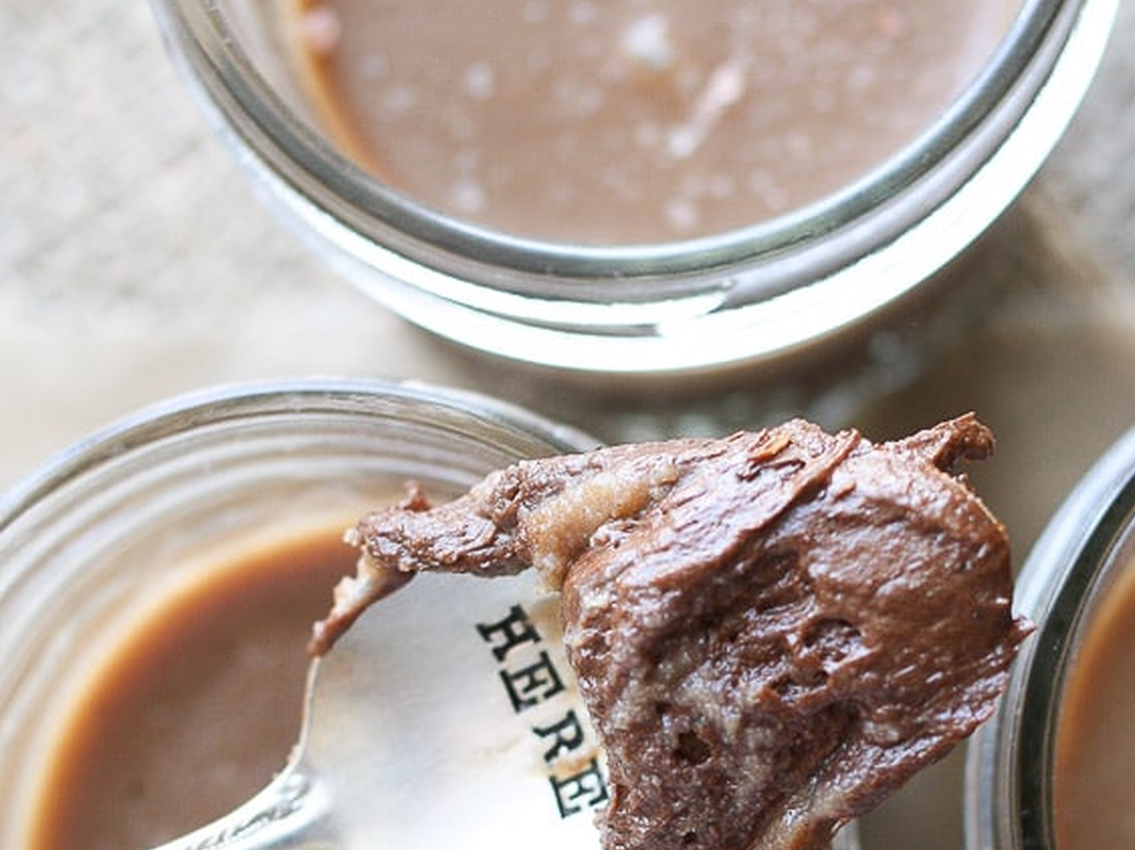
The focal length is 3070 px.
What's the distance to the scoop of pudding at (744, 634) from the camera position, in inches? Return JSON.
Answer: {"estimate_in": 8.4}
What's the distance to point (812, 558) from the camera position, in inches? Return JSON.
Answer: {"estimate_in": 8.3}
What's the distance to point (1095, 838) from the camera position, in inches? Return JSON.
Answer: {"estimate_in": 10.3}
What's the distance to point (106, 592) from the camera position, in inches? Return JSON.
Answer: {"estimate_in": 10.2}
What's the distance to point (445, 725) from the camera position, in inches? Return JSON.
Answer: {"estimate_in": 9.4}
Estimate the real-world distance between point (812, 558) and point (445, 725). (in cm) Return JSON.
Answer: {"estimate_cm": 4.1}
